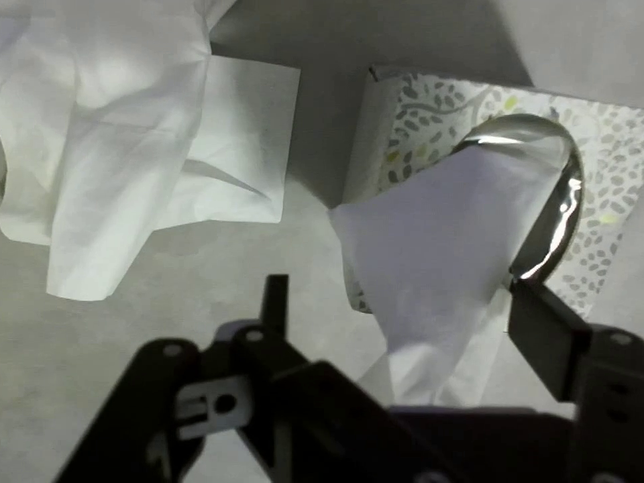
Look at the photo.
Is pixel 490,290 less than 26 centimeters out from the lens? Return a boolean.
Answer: true
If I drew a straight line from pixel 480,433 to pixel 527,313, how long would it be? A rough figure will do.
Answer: around 7 centimeters
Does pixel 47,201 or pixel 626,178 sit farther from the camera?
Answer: pixel 47,201
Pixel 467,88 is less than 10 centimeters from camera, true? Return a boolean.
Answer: false
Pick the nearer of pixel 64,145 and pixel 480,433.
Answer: pixel 480,433
